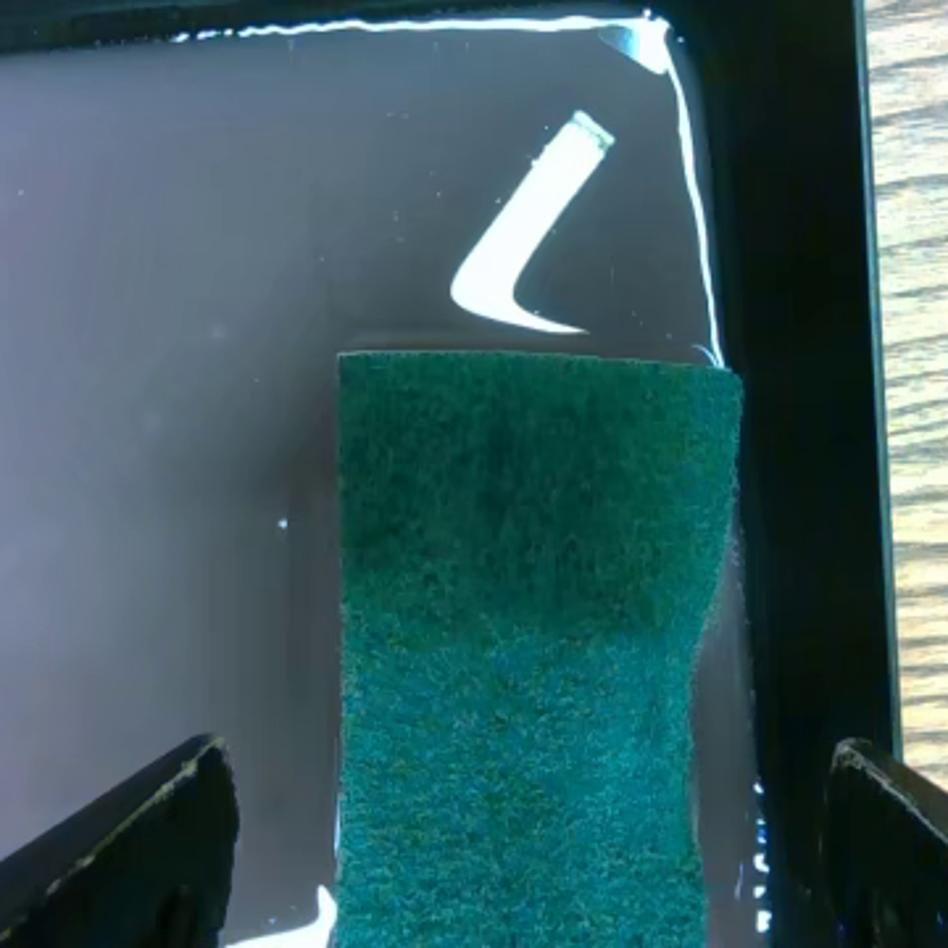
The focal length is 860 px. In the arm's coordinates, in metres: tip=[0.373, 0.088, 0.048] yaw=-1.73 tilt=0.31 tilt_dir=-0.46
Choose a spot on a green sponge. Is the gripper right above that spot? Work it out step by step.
Green sponge: at (535, 657)
Going straight down, the gripper lands at: (509, 694)
Error right in the image ≈ 0.004 m
Error up in the image ≈ 0.005 m
Image right, in the arm's axes = (cos(yaw), sin(yaw)) = (cos(-1.73), sin(-1.73)) = (-0.159, -0.987)
Image up, in the arm's axes = (-sin(yaw), cos(yaw)) = (0.987, -0.159)
Move = error right × image right + error up × image up = 0.004 × (-0.159, -0.987) + 0.005 × (0.987, -0.159) = (0.004, -0.005) m
Goal = tip + move = (0.373, 0.088) + (0.004, -0.005) = (0.377, 0.083) m
Length of the move = √(0.004² + (-0.005)²) = 0.006 m
Lined up (within 0.02 m)? 0.006 < 0.02, so yes
